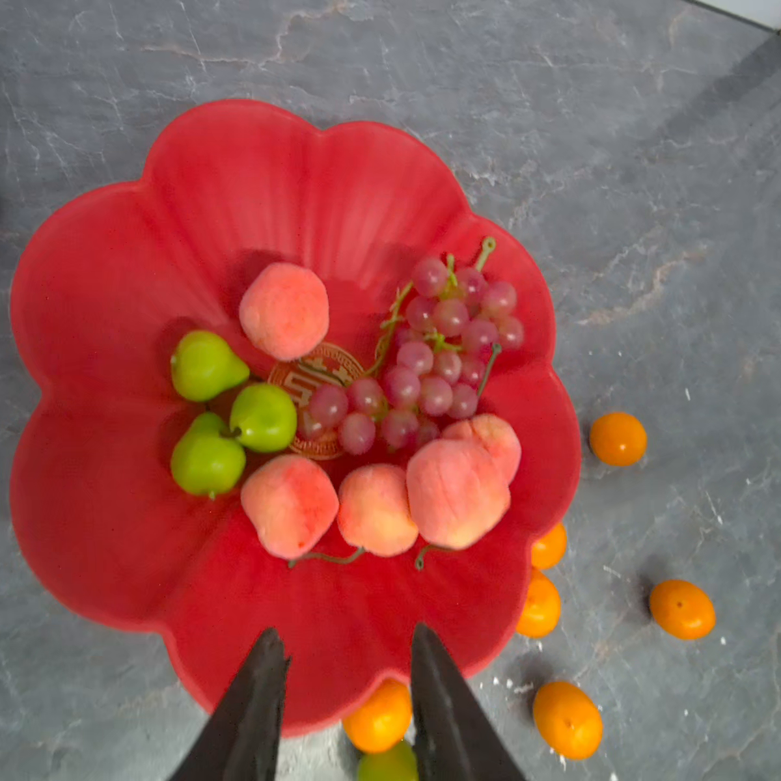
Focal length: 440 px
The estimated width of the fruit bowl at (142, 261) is 24.0 cm.
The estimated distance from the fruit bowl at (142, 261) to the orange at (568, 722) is 29.2 cm.
